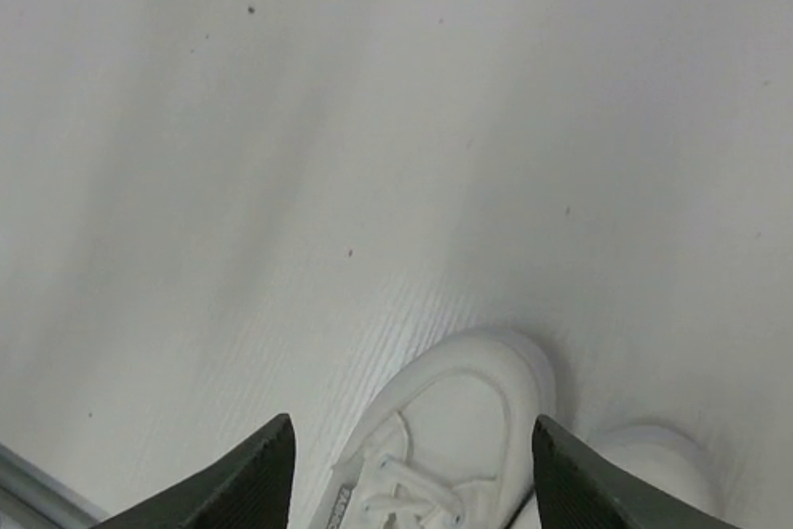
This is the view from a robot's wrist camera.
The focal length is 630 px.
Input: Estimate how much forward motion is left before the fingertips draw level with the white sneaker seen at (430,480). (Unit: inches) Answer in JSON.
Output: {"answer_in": 1.8}
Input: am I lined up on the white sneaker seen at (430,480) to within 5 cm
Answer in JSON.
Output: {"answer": false}
